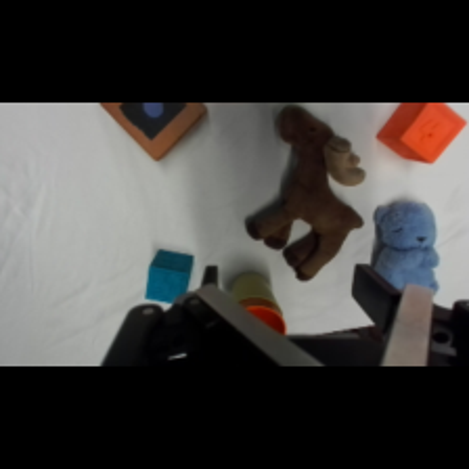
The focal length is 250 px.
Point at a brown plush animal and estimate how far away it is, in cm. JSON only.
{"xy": [308, 193], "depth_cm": 31.2}
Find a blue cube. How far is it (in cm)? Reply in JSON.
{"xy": [170, 275], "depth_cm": 35.5}
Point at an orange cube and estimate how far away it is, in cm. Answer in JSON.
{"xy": [421, 130], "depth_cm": 29.2}
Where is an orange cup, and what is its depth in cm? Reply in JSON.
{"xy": [256, 298], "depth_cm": 33.3}
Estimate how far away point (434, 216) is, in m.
0.383
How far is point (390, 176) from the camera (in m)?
0.360
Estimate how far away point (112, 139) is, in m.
0.333
